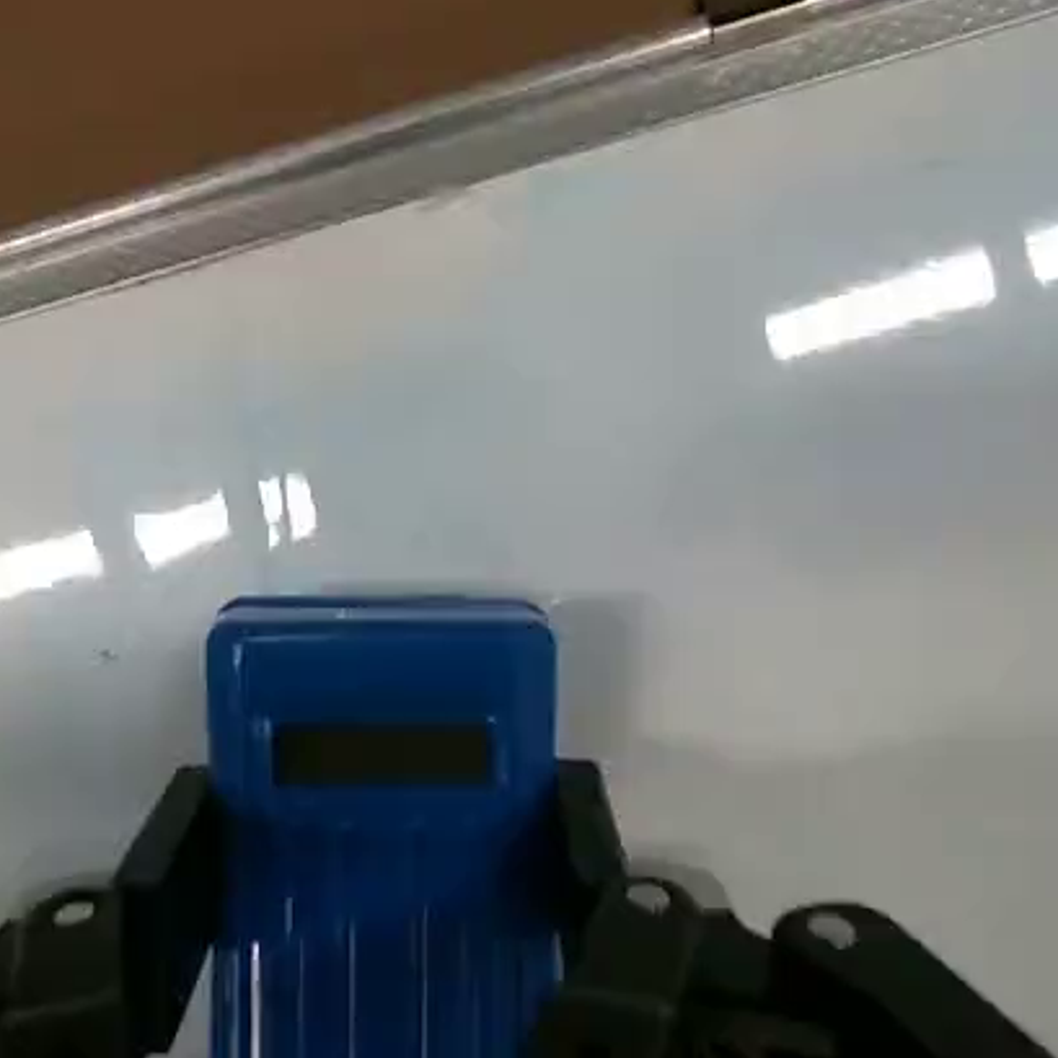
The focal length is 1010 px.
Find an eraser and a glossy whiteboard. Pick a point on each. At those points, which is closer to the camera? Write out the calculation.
Eraser: at (378, 754), depth ≈ 13.7 cm
Glossy whiteboard: at (785, 472), depth ≈ 16.9 cm
Depths: 13.7 < 16.9
Answer: eraser
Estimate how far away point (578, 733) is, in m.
0.17
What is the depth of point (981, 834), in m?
0.16
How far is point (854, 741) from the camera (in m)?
0.17
